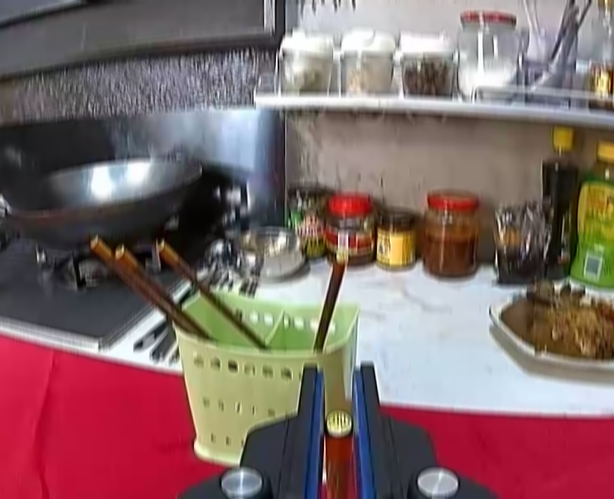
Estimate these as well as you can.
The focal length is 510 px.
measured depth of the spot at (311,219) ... 87.1 centimetres
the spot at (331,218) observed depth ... 86.1 centimetres
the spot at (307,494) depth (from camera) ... 7.4 centimetres
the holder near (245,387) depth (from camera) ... 39.0 centimetres
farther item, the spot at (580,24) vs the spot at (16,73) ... the spot at (16,73)
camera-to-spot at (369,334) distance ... 65.7 centimetres
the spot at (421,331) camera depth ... 65.8 centimetres
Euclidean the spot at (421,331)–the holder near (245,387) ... 33.4 centimetres
